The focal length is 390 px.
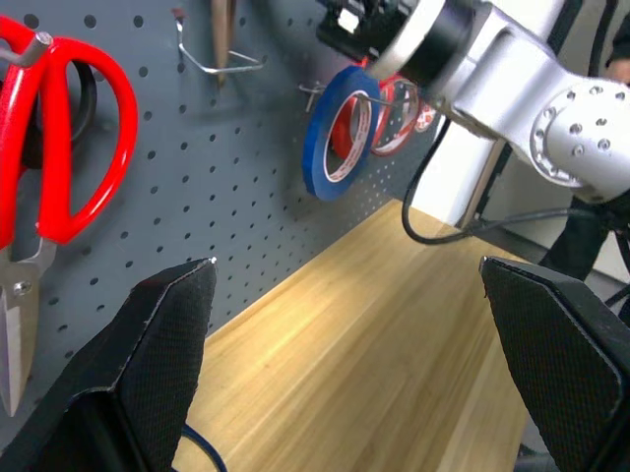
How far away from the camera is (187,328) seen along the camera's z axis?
82 millimetres

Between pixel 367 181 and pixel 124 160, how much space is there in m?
0.44

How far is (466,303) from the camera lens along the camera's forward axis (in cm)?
48.8

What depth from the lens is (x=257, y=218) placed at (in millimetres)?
385

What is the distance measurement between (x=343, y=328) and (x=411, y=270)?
6.02 inches

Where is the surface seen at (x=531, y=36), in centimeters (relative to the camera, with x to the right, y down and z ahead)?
(11.1, -10.3, 19.3)

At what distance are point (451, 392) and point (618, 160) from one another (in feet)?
0.88

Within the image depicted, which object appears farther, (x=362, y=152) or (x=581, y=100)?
(x=362, y=152)

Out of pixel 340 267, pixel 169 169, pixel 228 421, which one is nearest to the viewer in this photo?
pixel 169 169

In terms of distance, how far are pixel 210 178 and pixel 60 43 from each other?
0.16 m

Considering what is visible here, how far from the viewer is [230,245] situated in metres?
0.36

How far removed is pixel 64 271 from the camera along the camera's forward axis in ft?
0.76

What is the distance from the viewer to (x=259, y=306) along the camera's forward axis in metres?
0.42

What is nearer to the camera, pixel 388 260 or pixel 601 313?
pixel 601 313

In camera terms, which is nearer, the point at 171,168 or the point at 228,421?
the point at 171,168

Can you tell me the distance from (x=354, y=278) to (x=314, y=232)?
0.270ft

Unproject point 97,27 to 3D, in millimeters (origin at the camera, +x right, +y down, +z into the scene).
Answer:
(-103, -102, 183)

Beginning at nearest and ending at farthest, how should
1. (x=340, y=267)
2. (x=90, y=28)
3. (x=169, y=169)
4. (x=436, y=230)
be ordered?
(x=90, y=28) < (x=169, y=169) < (x=340, y=267) < (x=436, y=230)

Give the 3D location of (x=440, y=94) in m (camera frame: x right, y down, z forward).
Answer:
(0.070, -0.079, 0.210)

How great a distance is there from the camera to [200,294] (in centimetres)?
9.2

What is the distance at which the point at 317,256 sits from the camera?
505 mm

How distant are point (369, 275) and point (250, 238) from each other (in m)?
0.18

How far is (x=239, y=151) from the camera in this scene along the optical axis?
308 millimetres
